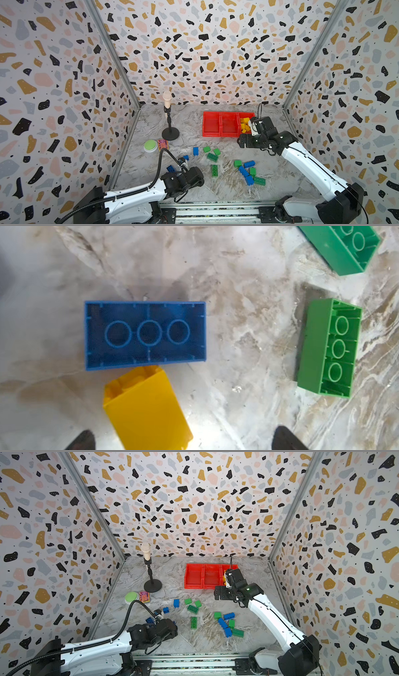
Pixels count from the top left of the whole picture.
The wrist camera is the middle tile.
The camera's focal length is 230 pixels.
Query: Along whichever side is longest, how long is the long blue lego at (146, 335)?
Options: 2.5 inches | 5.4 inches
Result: 2.5 inches
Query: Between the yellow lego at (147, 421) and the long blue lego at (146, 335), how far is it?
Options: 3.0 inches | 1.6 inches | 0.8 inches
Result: 1.6 inches
